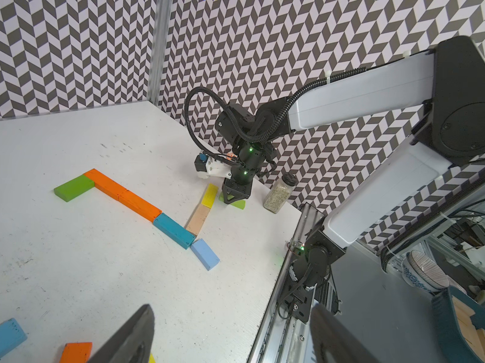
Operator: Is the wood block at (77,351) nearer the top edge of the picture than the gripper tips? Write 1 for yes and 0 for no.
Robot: 0
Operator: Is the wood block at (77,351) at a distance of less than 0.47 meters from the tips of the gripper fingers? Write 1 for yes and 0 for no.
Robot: 1
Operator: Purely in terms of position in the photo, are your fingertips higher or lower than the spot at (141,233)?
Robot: lower
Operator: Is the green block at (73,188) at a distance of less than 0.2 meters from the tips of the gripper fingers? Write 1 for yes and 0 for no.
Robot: 0
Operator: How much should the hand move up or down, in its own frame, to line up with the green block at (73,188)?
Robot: down 0.084 meters
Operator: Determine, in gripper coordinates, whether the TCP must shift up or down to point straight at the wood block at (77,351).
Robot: down
